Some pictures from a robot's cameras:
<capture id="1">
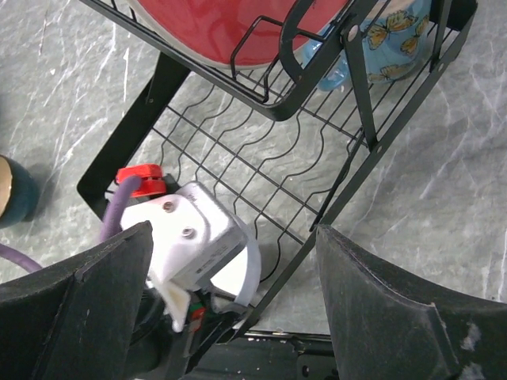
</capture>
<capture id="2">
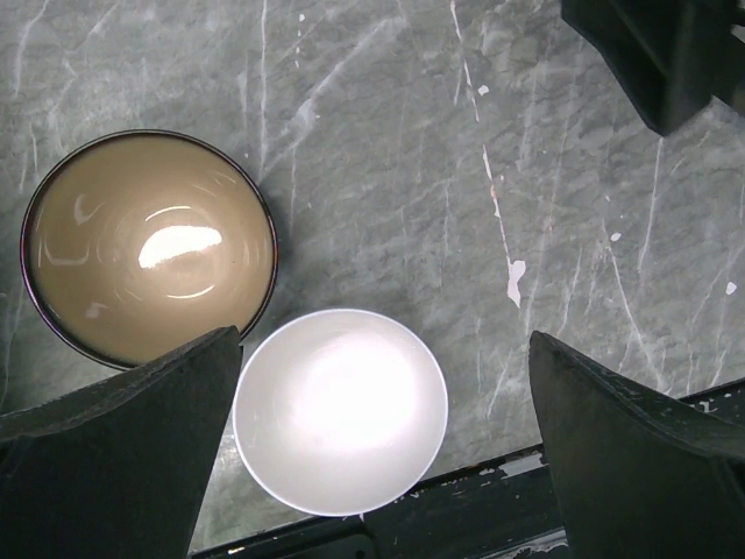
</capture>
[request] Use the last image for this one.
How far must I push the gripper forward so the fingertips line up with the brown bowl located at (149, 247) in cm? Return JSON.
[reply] {"estimate_cm": 12.3}
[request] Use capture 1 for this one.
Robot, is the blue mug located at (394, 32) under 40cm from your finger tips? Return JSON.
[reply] {"estimate": true}
